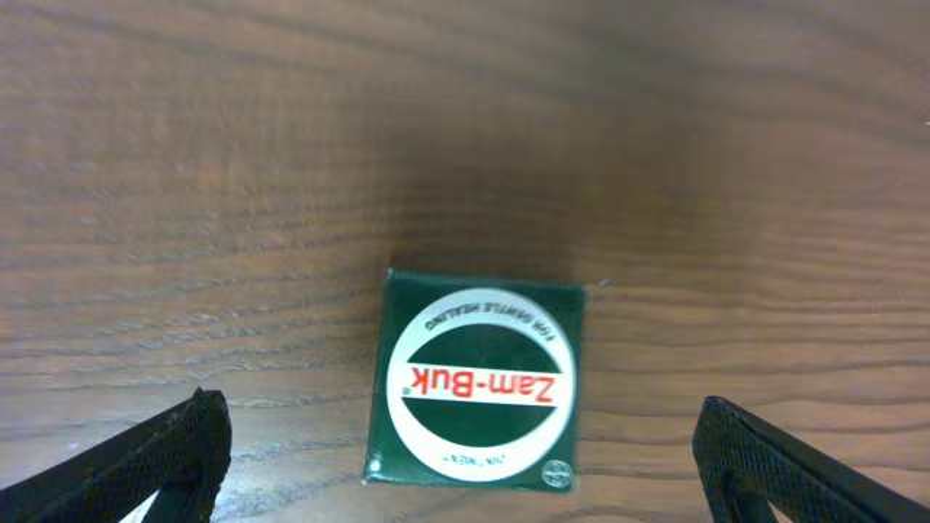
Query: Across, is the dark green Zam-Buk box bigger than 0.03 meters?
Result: yep
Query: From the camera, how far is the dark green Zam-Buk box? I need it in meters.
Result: 0.138 meters
